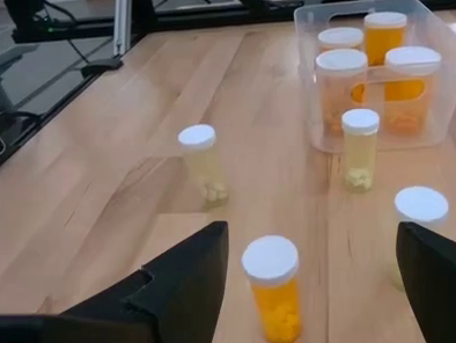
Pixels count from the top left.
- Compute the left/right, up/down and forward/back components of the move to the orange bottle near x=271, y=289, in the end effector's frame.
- Left by 0.6 inches, then down by 1.9 inches, then forward by 1.5 inches.
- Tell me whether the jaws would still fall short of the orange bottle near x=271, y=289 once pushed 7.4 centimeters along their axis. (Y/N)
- N.
